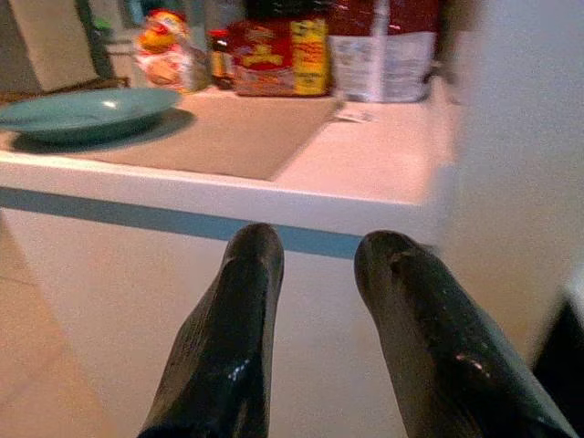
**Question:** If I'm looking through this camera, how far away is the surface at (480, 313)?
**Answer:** 65 millimetres

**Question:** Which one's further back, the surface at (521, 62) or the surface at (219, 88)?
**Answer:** The surface at (219, 88)

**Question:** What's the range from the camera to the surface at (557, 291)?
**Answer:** 257 millimetres

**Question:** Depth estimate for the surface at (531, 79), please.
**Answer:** 198 millimetres

